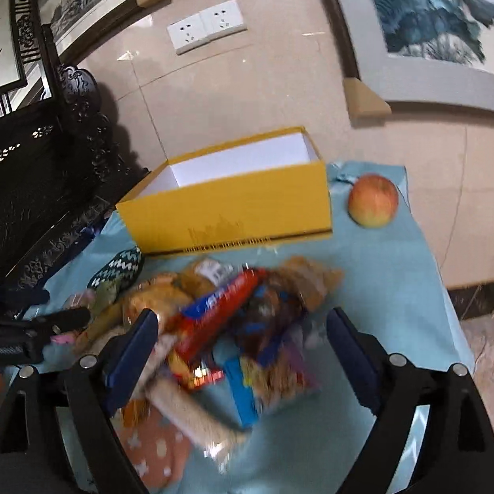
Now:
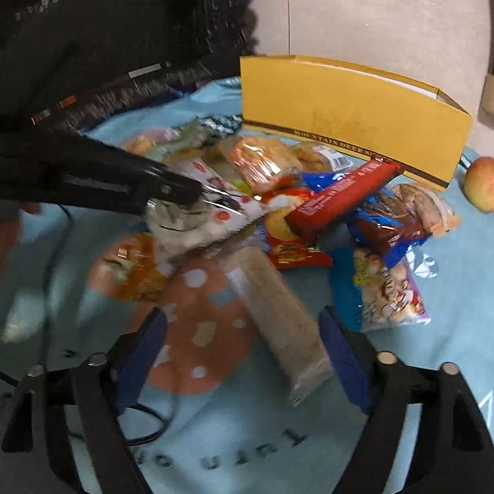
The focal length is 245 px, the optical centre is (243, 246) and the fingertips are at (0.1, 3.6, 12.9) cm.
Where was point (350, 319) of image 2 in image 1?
[248, 414]
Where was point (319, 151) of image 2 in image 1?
[200, 271]
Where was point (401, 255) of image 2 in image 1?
[276, 347]
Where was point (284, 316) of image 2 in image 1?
[195, 429]
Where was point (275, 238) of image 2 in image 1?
[175, 373]
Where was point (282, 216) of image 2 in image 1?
[176, 353]
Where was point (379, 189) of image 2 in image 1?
[250, 298]
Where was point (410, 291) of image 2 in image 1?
[293, 373]
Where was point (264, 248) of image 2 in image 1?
[174, 383]
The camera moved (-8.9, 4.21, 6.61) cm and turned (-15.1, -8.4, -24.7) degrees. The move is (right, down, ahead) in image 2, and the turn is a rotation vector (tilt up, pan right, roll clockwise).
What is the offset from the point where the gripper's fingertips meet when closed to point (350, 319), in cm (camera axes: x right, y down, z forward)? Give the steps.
Same point in image 1: (248, 414)
Lens distortion: too large to triangulate
Depth ~ 14.4 cm
Right of the camera ~ 7.0 cm
Down from the camera ~ 4.8 cm
From the fingertips = (right, down, depth) - fingertips = (7.0, 4.8, 14.4) - (0.1, 3.6, 12.9) = (6.9, 1.2, 1.5) cm
Between the fingers? no
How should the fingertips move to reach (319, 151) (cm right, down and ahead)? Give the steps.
Same point in image 1: (200, 271)
Lens distortion: too large to triangulate
Depth ~ 25.5 cm
Right of the camera ~ 8.7 cm
Down from the camera ~ -10.8 cm
From the fingertips = (right, down, depth) - fingertips = (8.7, -10.8, 25.5) - (0.1, 3.6, 12.9) = (8.6, -14.4, 12.6) cm
Between the fingers? no
